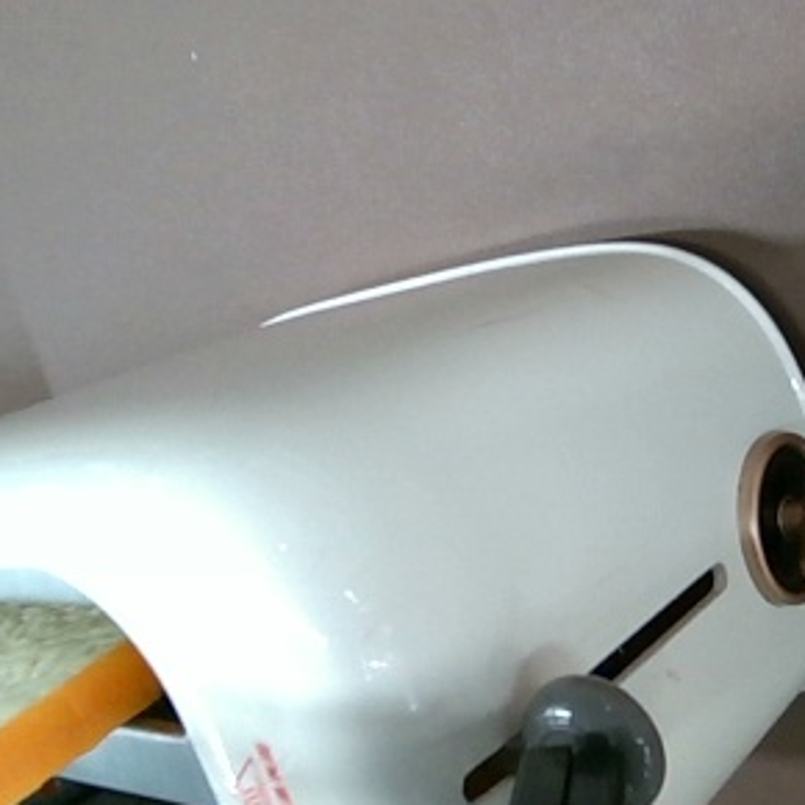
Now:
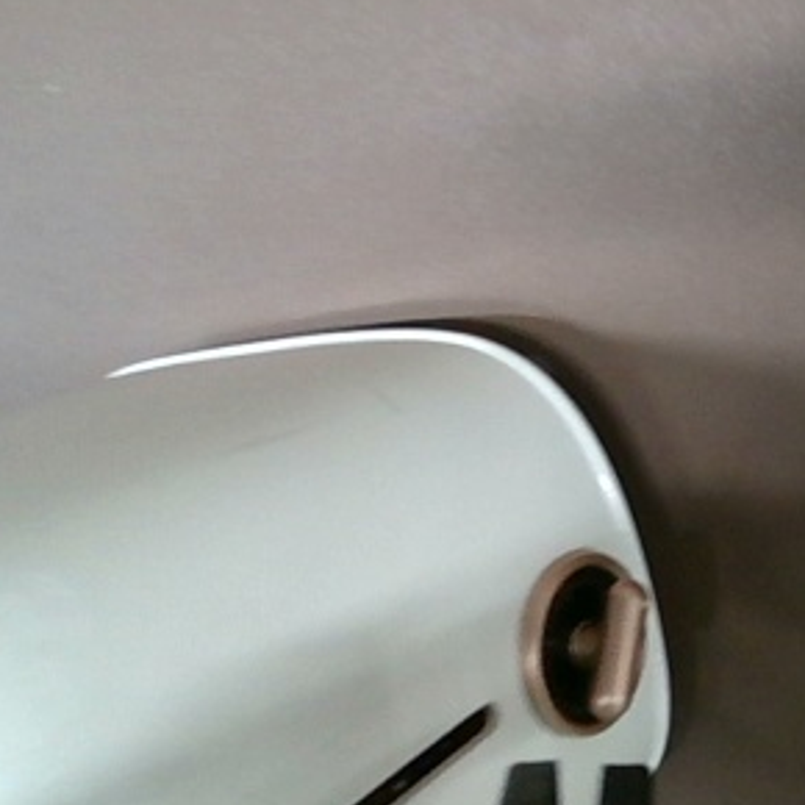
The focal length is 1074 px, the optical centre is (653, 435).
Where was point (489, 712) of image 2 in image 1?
[719, 571]
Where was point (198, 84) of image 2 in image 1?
[351, 36]
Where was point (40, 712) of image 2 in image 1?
[379, 531]
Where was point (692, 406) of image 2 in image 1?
out of view
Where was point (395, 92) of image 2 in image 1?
[563, 25]
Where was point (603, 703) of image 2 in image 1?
out of view
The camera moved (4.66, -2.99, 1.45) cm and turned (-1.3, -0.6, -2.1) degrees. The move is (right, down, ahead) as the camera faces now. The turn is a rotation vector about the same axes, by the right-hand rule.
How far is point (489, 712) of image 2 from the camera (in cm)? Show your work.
In image 1: (719, 571)
Lens distortion: small
With the camera's turn undone = (719, 571) rotated by (1.3, 0.6, 2.1) degrees = (726, 549)
Shift in x = 726 - 489 = 237 px
Pixels from centre = 726 - 653 = 73 px
Depth = (focal length * move right - pixels from centre * move ahead) / shift = (1074 * 4.66 - 73 * 1.45) / 237 = (5004.84 - 105.85) / 237 = 4898.99 / 237 = 20.7 cm
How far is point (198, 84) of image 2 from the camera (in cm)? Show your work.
In image 1: (351, 36)
Lens distortion: small
With the camera's turn undone = (351, 36) rotated by (1.3, 0.6, 2.1) degrees = (376, -1)
Shift in x = 376 - 198 = 178 px
Pixels from centre = 376 - 653 = -277 px
Depth = (focal length * move right - pixels from centre * move ahead) / shift = (1074 * 4.66 - (-277) * 1.45) / 178 = (5004.84 - (-401.65)) / 178 = 5406.49 / 178 = 30.4 cm
